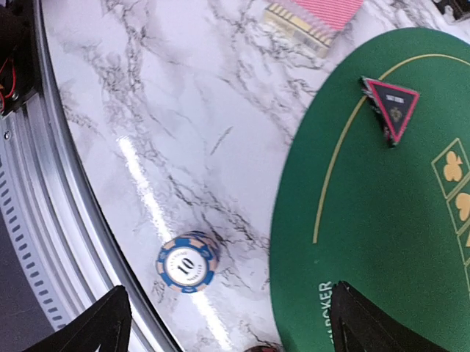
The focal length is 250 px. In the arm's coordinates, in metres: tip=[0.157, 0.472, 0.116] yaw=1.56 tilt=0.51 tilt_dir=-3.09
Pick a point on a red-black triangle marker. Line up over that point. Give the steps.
Red-black triangle marker: at (395, 102)
Spot straight below the gripper: (235, 245)
Offset right in the picture ≈ 0.146 m
Offset up in the picture ≈ 0.119 m
Picture right, in the arm's axes = (cos(yaw), sin(yaw)) = (cos(1.56), sin(1.56)) = (0.011, 1.000)
Picture up, in the arm's axes = (-sin(yaw), cos(yaw)) = (-1.000, 0.011)
Move = offset right × picture right + offset up × picture up = 0.146 × (0.011, 1.000) + 0.119 × (-1.000, 0.011) = (-0.117, 0.147) m
Goal = tip + move = (0.157, 0.472) + (-0.117, 0.147) = (0.040, 0.619) m
Length of the move = √((-0.117)² + 0.147²) = 0.188 m
Already lined up (within 0.02 m)? 0.188 ≥ 0.02, so no
